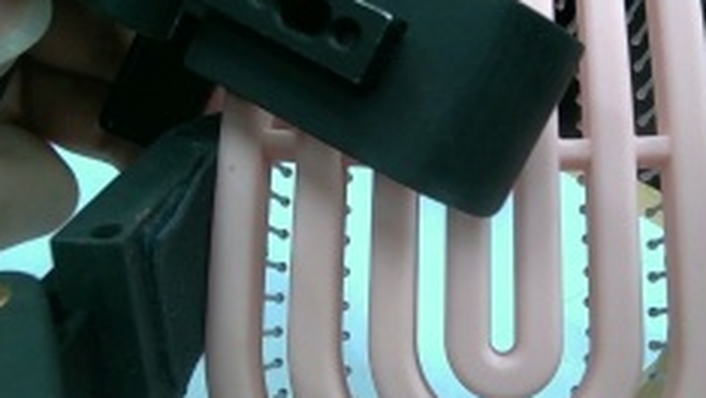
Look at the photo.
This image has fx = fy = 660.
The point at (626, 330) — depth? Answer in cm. 7.4 cm
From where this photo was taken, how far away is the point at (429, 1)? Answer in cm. 6.8 cm
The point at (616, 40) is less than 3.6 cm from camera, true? no
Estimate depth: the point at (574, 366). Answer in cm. 32.2 cm
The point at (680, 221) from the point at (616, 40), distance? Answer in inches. 0.9 in
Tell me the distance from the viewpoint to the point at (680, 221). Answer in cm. 7.1 cm
